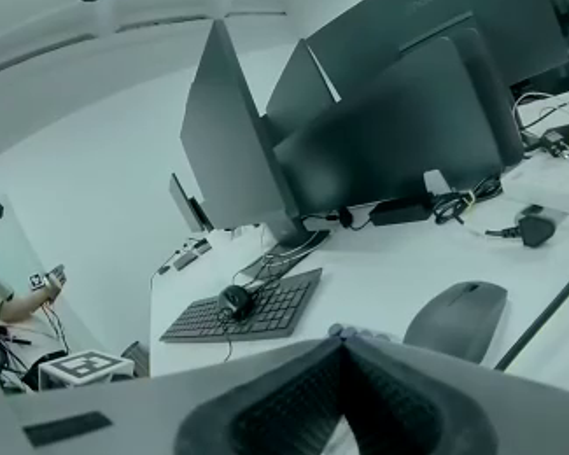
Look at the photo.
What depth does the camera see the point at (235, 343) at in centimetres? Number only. 40.2
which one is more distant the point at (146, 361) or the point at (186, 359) point at (146, 361)
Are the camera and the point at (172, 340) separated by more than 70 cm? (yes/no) No.
